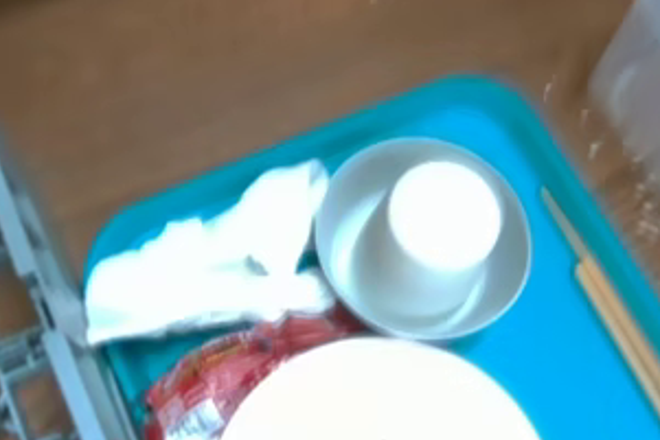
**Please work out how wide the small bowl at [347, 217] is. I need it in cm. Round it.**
Roughly 12 cm.

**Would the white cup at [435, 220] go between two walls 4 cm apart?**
No.

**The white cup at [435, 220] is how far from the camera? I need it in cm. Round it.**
Roughly 35 cm.

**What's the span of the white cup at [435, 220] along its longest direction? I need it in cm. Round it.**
Roughly 8 cm.

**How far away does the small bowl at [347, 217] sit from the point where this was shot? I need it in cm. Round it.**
Roughly 40 cm.

